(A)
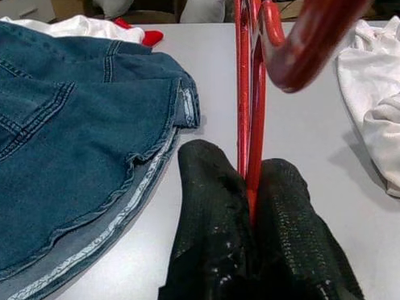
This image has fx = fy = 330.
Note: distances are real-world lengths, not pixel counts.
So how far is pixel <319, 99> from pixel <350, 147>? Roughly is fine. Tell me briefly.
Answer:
roughly 10 centimetres
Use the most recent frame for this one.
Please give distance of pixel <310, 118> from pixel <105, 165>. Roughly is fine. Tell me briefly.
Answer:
About 22 centimetres.
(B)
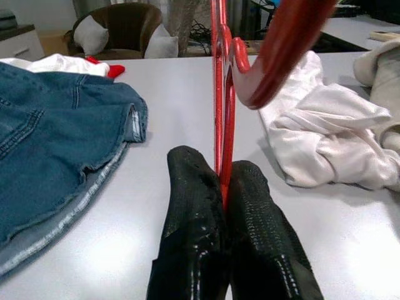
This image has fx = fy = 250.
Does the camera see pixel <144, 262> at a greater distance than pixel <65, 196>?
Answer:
no
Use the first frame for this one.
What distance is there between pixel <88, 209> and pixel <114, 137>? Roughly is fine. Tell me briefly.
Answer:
Around 8 centimetres, point to point.
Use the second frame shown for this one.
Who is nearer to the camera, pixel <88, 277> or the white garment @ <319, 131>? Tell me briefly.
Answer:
Pixel <88, 277> is closer.
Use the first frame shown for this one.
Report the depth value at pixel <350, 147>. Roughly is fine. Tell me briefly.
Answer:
It's about 31 centimetres away.
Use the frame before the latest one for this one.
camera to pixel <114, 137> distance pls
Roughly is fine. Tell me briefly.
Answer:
31 centimetres from the camera.
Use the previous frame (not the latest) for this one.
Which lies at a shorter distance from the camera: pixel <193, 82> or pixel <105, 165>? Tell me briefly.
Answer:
That would be pixel <105, 165>.
